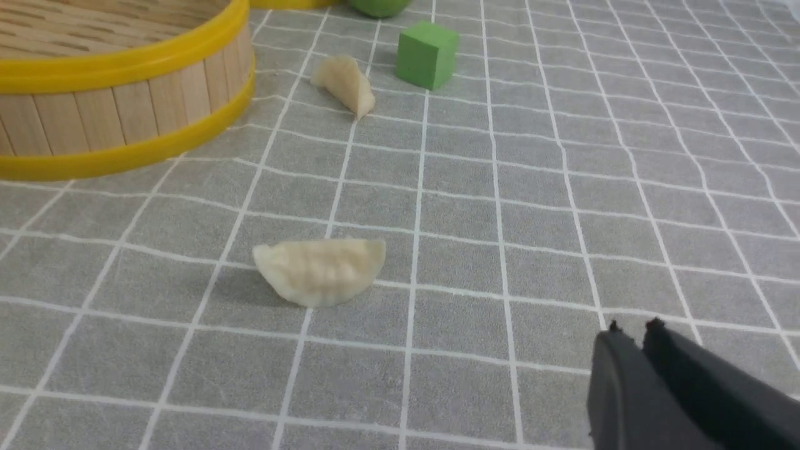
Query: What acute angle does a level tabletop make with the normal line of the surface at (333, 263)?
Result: 53°
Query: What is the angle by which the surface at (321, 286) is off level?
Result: 62°
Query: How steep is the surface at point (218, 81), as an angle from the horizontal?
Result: 89°
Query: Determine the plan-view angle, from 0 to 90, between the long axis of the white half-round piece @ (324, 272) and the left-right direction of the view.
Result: 15°
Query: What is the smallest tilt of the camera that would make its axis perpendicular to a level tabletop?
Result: 48°
